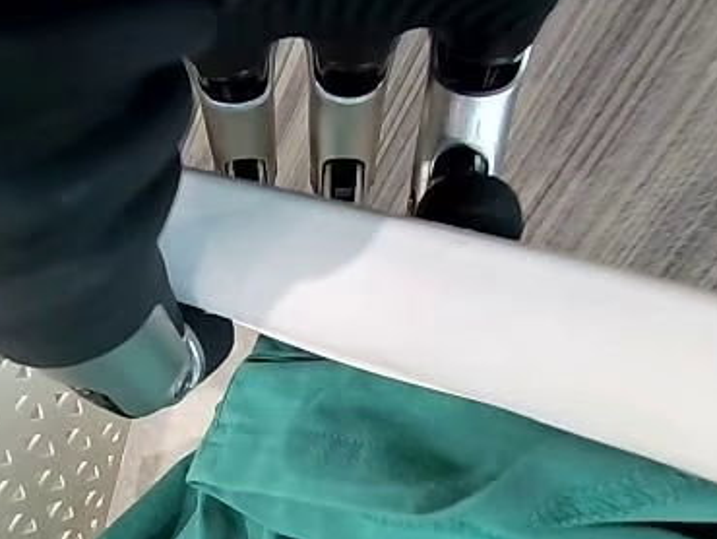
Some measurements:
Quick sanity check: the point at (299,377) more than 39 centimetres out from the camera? No.
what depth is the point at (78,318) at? 6.9 centimetres.
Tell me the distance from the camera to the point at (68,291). 6.4 centimetres.
